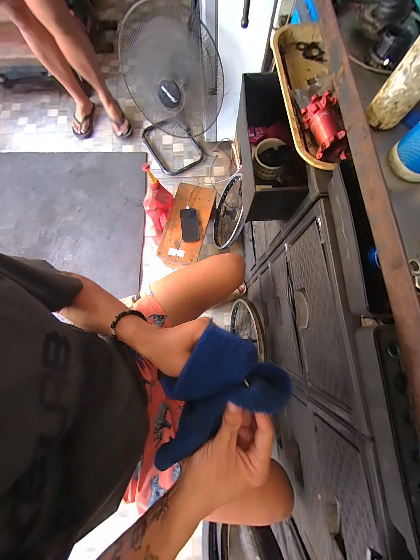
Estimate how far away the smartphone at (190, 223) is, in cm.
93.4
